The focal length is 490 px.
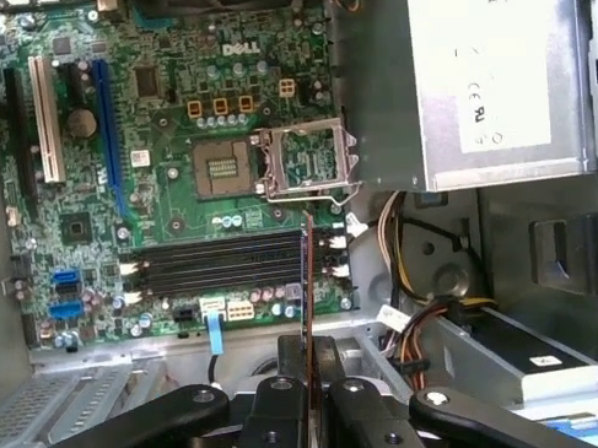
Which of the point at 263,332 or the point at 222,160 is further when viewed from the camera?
the point at 263,332

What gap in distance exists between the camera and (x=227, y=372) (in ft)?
1.238

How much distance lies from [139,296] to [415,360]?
0.203m

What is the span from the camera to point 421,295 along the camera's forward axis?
0.388m

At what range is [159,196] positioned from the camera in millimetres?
347

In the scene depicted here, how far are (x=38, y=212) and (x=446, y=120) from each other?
281 millimetres

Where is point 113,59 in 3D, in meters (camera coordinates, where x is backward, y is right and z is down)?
(-0.335, -0.132, -0.117)

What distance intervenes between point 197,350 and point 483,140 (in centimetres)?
26.1

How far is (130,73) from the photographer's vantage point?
0.337 meters

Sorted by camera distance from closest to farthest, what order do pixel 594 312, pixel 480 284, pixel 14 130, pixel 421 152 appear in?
1. pixel 421 152
2. pixel 594 312
3. pixel 14 130
4. pixel 480 284

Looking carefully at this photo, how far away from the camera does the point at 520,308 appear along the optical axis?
0.329 m

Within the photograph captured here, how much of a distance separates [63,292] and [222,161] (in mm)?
149

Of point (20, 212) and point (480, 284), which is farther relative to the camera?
point (480, 284)

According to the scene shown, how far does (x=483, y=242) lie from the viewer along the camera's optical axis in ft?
1.263

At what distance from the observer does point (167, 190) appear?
1.139 ft

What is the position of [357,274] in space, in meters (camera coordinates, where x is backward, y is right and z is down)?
(-0.379, 0.045, 0.039)

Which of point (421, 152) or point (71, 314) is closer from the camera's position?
point (421, 152)

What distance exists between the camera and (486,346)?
0.277 metres

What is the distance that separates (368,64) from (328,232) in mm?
119

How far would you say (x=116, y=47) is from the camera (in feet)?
1.097

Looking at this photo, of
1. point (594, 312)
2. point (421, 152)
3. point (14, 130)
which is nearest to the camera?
point (421, 152)

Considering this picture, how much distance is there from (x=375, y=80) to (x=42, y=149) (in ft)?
0.737

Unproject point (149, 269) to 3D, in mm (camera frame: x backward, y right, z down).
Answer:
(-344, -108, 33)
